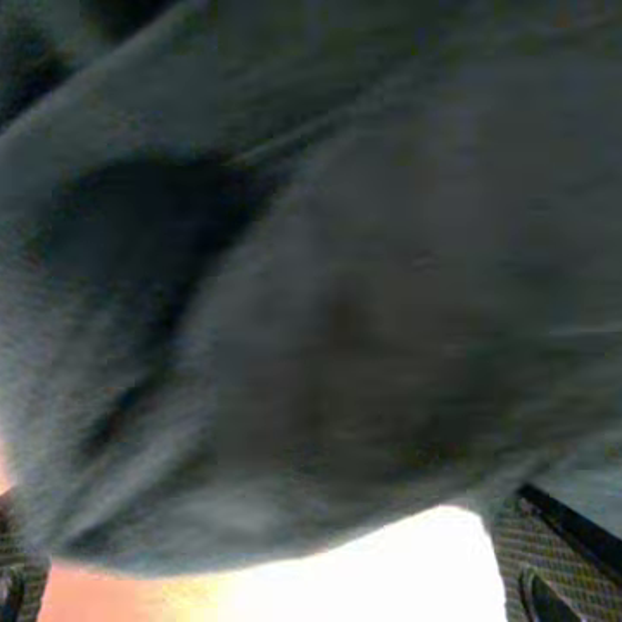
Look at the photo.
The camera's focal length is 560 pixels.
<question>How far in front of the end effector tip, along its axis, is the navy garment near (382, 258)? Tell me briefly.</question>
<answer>Roughly 0.4 inches.</answer>
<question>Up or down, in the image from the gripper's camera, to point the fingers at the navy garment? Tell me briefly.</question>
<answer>Needs to go up.</answer>
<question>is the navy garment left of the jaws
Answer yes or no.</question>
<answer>no</answer>
